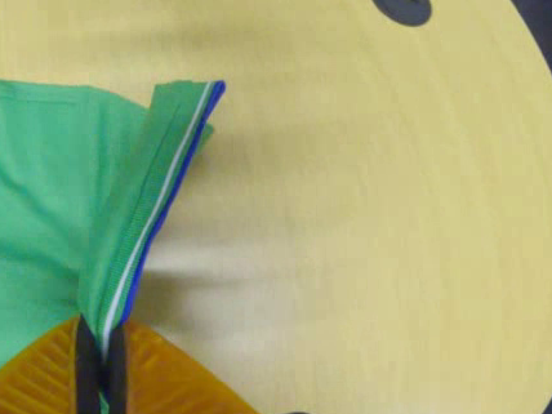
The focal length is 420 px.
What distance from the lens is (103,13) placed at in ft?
0.710

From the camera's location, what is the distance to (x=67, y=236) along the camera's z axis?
0.204 m

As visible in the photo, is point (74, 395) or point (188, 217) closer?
point (74, 395)

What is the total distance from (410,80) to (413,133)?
0.041 metres

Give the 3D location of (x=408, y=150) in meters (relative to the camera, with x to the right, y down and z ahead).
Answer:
(0.087, -0.035, 0.257)

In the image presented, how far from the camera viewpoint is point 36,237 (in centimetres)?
19.7

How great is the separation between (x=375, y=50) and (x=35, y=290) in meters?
0.269

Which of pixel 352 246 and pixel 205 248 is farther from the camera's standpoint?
pixel 352 246

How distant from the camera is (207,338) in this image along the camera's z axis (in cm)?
21.7

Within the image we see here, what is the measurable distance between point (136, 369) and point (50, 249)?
0.128 m

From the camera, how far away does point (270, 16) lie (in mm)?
245

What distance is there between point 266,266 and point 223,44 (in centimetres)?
14.9

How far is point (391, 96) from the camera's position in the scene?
0.259m

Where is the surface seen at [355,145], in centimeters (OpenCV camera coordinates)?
(5.0, -3.9, 24.8)

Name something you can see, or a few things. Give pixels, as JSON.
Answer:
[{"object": "sleeve", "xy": [155, 201]}]

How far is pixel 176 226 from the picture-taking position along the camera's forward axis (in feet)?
0.712

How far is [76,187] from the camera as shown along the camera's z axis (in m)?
0.206

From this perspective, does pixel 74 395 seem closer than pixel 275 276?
Yes
